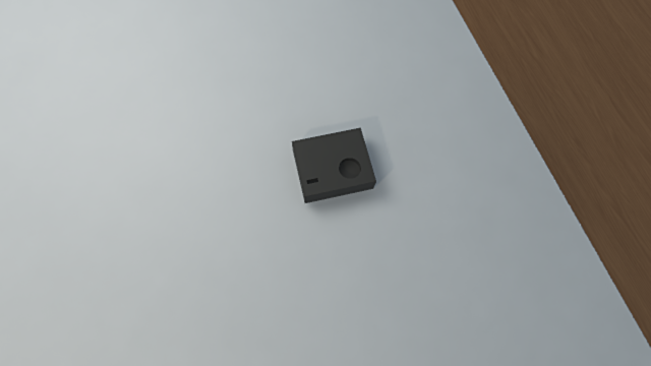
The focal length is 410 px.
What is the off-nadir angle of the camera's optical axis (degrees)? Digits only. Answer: 20
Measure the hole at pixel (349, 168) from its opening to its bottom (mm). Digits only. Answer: 7
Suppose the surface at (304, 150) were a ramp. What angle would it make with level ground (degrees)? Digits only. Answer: 0
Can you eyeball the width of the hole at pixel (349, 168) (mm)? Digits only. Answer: 22
